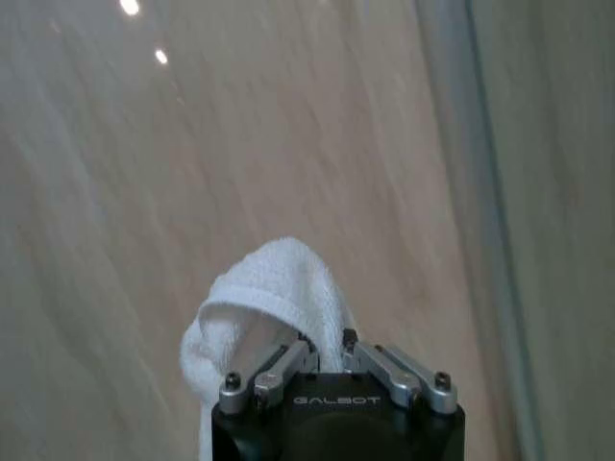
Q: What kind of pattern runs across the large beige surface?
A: It has soft, marble-like diagonal streaks.
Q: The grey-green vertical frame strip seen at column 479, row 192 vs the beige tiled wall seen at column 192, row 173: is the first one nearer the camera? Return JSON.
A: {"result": false}
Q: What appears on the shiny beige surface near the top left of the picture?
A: Two bright light reflections
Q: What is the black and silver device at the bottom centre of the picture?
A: A robot gripper
